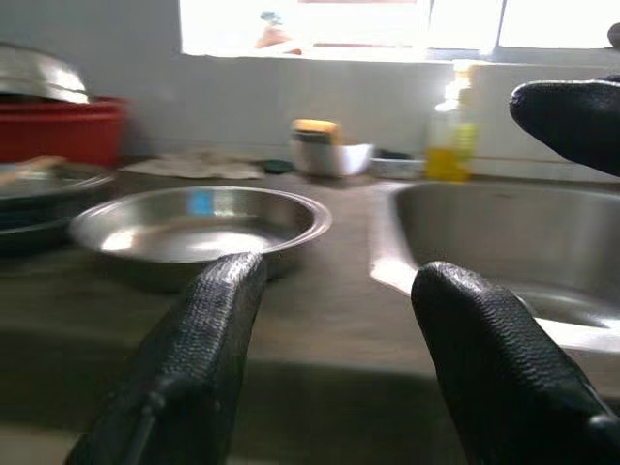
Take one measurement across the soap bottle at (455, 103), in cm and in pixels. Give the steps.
True size ≈ 19.0 cm
Edges: (447, 180), (461, 60)
Size in pixels = √((461 − 447)² + (180 − 60)²) = 121 px
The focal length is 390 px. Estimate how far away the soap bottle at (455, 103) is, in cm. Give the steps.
Depth = focal length × true size / size in pixels = 390 × 19.0 / 121 = 61.2 cm
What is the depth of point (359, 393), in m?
0.203
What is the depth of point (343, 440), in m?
0.215
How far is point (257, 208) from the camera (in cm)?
39.2
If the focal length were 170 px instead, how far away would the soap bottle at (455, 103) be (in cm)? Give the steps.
Depth = focal length × true size / size in pixels = 170 × 19.0 / 121 = 26.7 cm
